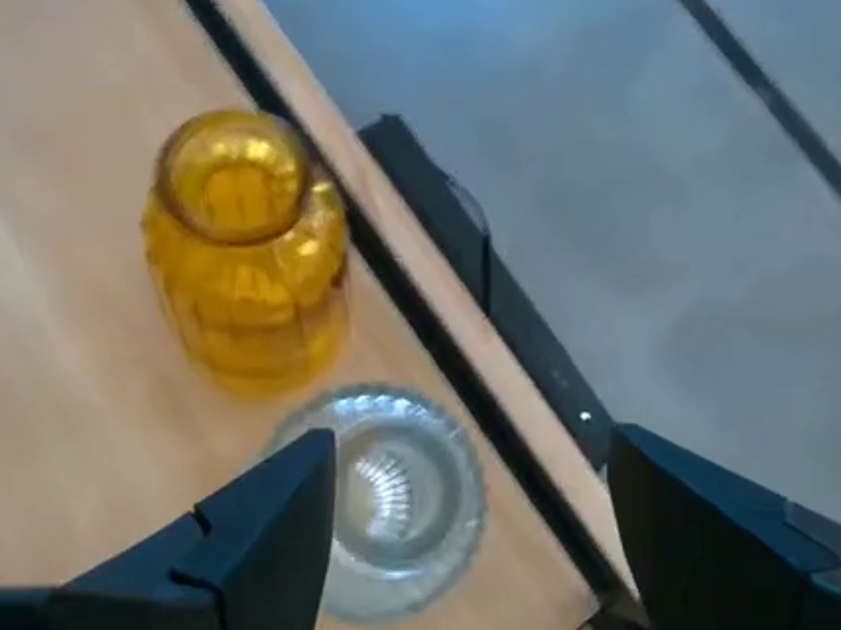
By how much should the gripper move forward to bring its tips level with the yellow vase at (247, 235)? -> 49 mm
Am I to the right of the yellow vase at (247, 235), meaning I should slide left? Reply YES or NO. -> YES
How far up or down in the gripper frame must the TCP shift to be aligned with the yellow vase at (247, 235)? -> 28 mm up
